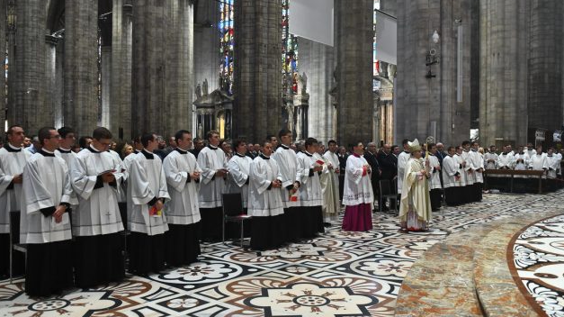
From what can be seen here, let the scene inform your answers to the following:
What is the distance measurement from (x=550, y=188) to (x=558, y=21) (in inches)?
520

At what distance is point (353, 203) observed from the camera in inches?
370

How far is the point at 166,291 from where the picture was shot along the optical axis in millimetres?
5476

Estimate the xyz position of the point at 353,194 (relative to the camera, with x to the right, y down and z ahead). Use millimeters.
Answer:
(1399, 708, 9406)

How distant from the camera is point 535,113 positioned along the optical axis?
28.0 meters

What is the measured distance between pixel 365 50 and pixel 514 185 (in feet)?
25.6

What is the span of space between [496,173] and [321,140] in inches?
567

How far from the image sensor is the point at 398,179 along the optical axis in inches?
483

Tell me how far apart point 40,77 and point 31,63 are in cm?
87

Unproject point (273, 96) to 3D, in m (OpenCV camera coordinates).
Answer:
(-0.29, -2.19, 17.23)

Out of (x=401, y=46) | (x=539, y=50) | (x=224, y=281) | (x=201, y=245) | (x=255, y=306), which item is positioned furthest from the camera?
(x=539, y=50)

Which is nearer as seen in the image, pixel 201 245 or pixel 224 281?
pixel 224 281

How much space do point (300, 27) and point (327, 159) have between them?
16.9ft

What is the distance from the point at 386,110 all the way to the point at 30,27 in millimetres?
19357

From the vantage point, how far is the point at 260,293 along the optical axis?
17.5 feet

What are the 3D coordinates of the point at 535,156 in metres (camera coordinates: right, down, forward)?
(10.11, -0.09, 19.25)

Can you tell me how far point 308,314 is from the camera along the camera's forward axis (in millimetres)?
4611

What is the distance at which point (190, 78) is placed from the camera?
26119mm

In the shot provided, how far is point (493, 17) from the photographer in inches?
873

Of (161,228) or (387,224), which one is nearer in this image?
(161,228)

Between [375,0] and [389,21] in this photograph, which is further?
[375,0]

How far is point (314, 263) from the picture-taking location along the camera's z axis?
22.1ft

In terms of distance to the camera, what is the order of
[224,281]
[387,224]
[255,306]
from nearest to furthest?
1. [255,306]
2. [224,281]
3. [387,224]
